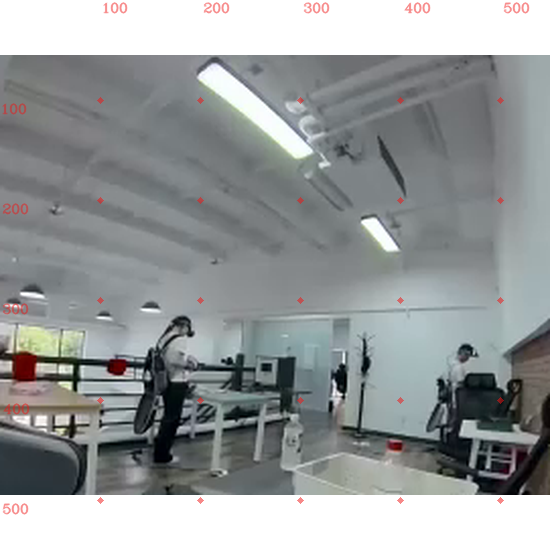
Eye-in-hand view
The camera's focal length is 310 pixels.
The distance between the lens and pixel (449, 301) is 16.3ft.
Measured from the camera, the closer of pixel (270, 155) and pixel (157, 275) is pixel (270, 155).
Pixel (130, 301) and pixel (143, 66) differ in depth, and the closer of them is pixel (143, 66).
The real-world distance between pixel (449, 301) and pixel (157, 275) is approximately 17.9ft.
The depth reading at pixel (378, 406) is 16.7ft.
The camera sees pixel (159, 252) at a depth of 19.7ft.
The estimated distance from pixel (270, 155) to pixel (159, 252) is 11.1ft.
